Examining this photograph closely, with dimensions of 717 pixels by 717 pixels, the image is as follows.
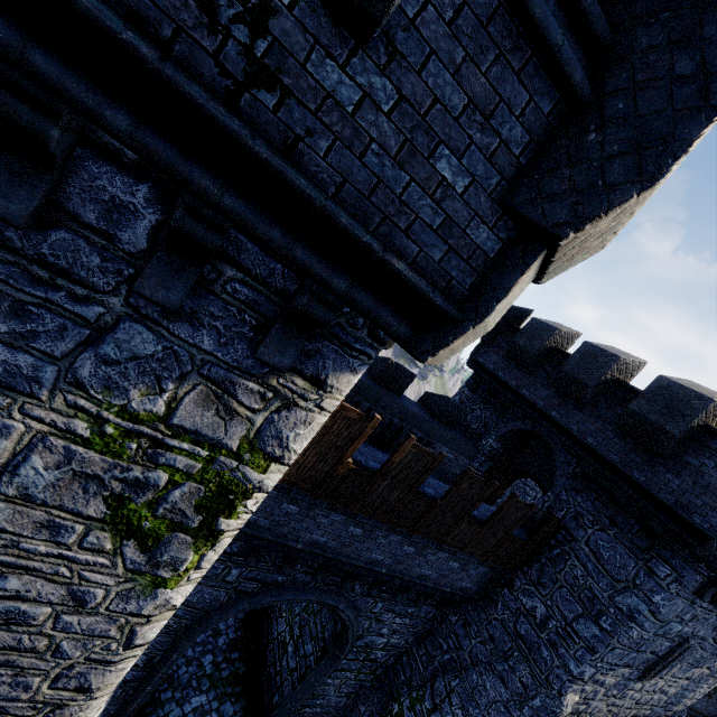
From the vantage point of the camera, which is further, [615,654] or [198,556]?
[615,654]

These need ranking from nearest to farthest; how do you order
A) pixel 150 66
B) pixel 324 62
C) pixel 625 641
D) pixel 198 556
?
pixel 150 66 → pixel 324 62 → pixel 198 556 → pixel 625 641

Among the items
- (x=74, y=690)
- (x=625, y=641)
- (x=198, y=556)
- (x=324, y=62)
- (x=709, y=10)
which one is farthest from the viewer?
(x=625, y=641)

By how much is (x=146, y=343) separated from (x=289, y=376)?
1218 millimetres

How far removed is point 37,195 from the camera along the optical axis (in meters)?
2.26

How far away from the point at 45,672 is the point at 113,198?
5.37 m

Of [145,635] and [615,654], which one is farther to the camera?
[615,654]

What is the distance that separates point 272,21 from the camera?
195cm

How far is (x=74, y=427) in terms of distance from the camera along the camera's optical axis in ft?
10.0

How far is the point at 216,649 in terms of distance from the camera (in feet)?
44.5

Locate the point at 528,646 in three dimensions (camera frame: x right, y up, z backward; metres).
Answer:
(4.69, -7.97, -9.91)

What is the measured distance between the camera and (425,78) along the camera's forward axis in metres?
2.26

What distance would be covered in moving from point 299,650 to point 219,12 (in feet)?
54.7

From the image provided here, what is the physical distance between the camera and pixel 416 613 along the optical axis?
11797mm

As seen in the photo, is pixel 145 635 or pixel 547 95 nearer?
pixel 547 95

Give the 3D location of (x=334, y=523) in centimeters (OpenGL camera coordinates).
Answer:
(-56, -385, -836)

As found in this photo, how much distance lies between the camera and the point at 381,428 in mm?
12242

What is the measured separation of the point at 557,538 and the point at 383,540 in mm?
5553

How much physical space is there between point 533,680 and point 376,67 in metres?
13.4

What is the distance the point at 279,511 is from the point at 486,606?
26.4ft

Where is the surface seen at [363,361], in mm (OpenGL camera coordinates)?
(51, -28, -3627)

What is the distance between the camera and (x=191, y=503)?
370cm

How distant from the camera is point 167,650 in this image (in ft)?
30.4
